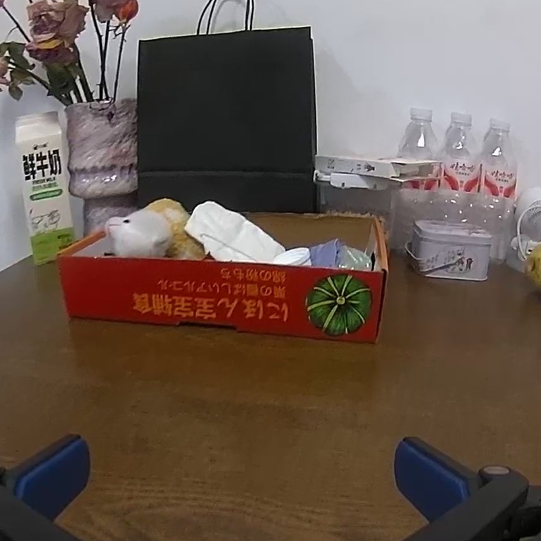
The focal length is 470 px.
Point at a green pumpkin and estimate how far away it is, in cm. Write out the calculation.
Position in the image: (338, 305)
Edge pixels: (313, 286), (365, 322)
Size in the image = √((365 - 313)² + (322 - 286)²) = 63 px
True size ≈ 5.7 cm
Distance = focal length · true size / size in the image = 470 · 5.7 / 63 = 42.5 cm
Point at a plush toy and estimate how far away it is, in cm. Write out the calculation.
Position in the image: (142, 234)
Edge pixels: (107, 233), (172, 233)
Size in the image = 172 - 107 = 65 px
True size ≈ 6.5 cm
Distance = focal length · true size / size in the image = 470 · 6.5 / 65 = 47.0 cm
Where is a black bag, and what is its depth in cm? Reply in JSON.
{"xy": [226, 105], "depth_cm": 58.2}
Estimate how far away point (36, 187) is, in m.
0.634
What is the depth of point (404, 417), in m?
0.320
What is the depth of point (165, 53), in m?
0.569
